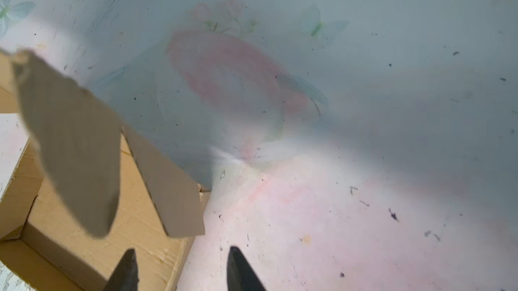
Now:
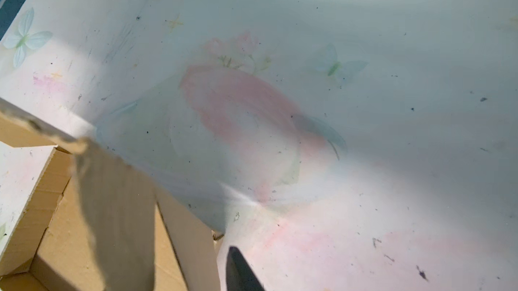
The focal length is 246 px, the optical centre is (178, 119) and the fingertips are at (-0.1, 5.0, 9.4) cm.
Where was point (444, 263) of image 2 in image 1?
[413, 206]
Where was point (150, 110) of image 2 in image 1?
[137, 77]
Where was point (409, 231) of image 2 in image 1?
[383, 179]
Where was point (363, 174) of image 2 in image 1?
[343, 128]
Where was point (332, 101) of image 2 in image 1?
[315, 61]
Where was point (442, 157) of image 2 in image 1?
[416, 109]
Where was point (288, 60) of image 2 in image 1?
[273, 22]
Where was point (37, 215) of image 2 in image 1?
[26, 183]
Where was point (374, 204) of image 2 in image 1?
[352, 155]
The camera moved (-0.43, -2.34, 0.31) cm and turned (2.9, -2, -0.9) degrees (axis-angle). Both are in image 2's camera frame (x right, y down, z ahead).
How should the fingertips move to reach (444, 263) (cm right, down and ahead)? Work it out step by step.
Match in image 1: (413, 206)
Lens distortion: small
Corrected for the turn = (413, 206) rotated by (-2.9, 2, 0.9) degrees = (434, 228)
Shift in y = 228 − 263 = -35 px
Pixels from centre = 228 − 119 = 109 px
Depth = (focal length × move down − pixels from centre × move ahead) / shift = (246 × (-2.34) − 109 × 0.31) / (-35) = (-575.64 − 33.79) / (-35) = -609.43 / (-35) = 17.4 cm
Right of the camera ≈ 19.0 cm
Down from the camera ≈ 9.6 cm
From the fingertips = (right, down, depth) − fingertips = (19.0, 9.6, 17.4) − (-0.1, 5.0, 9.4) = (19.1, 4.6, 8.0) cm
Between the fingers? no
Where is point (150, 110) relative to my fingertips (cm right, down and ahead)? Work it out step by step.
Match in image 1: (137, 77)
Lens distortion: small, but non-square pixels can throw off triangulation
Depth by eye ≈ 30.4 cm
Right of the camera = (x − centre x) × depth / focal length = (150 − 178) × 30.4 / 246 = -3.5 cm
Down from the camera = (y − centre y) × depth / focal length = (110 − 119) × 30.4 / 246 = -1.1 cm
From the fingertips = (right, down, depth) − fingertips = (-3.5, -1.1, 30.4) − (-0.1, 5.0, 9.4) = (-3.4, -6.1, 21.0) cm
Between the fingers? no
